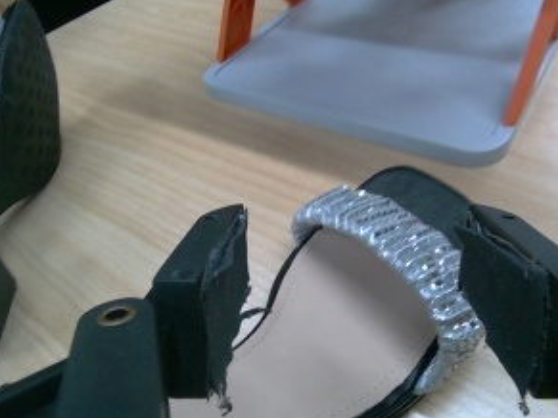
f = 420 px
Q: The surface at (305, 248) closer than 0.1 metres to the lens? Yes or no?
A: No
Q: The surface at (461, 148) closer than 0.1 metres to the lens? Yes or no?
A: No
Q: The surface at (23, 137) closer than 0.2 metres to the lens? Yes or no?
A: No
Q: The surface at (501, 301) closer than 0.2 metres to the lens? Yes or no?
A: Yes
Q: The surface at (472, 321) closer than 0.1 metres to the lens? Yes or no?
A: No
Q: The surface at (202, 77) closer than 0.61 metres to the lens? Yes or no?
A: Yes
